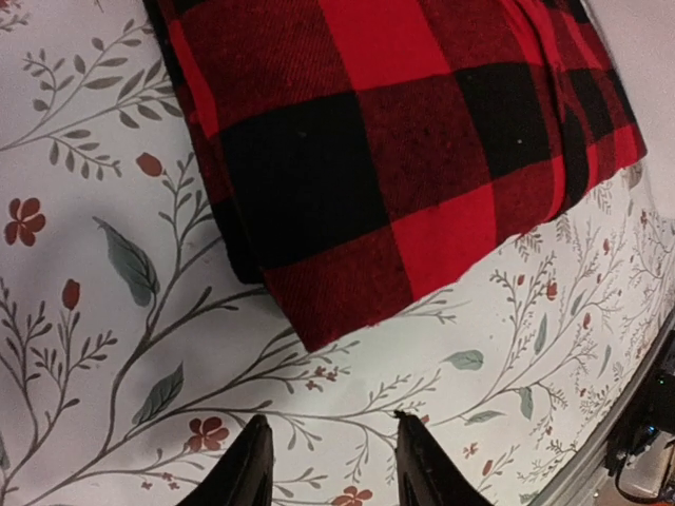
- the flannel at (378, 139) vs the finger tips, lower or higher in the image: Higher
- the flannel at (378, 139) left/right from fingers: Right by 1.1 centimeters
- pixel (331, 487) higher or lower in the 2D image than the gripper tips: Lower
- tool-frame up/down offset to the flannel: Up by 7.3 centimeters
